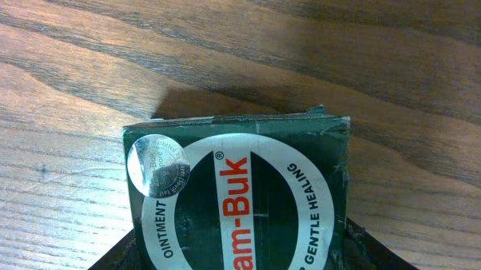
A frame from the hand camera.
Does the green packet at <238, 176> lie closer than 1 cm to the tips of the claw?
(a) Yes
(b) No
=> (b)
